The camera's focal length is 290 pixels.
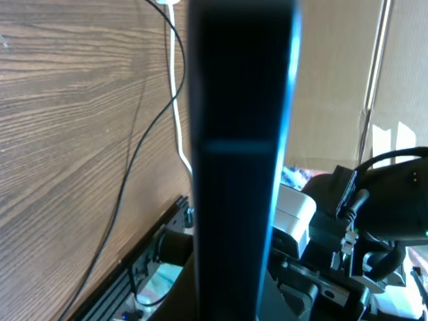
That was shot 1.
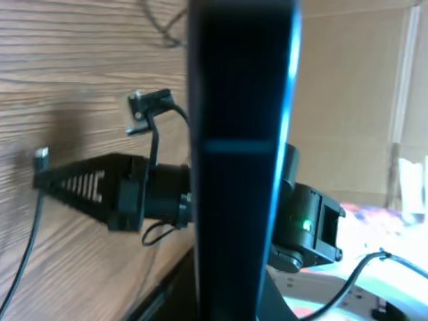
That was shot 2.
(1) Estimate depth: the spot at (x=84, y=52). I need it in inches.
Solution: 13.5 inches
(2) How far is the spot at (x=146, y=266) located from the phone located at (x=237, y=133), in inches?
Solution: 19.5 inches
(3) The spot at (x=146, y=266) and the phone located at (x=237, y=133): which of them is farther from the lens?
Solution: The spot at (x=146, y=266)
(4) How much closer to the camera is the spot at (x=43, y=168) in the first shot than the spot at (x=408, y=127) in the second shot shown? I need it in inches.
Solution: 20.0 inches
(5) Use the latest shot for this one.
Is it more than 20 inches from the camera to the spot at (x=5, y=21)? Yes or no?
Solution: No
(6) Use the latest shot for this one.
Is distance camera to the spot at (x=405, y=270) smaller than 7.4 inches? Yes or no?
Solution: No
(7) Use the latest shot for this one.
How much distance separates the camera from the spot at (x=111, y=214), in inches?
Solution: 10.0 inches
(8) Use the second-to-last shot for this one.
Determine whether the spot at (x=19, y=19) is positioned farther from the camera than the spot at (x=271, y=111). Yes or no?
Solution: Yes
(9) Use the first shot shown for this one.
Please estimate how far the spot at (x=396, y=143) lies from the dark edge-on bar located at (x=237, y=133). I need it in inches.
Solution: 38.6 inches
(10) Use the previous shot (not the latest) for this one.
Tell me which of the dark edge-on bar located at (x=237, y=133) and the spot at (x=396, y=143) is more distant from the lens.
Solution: The spot at (x=396, y=143)
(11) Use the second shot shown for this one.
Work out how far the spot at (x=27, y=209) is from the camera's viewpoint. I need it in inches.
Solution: 11.6 inches
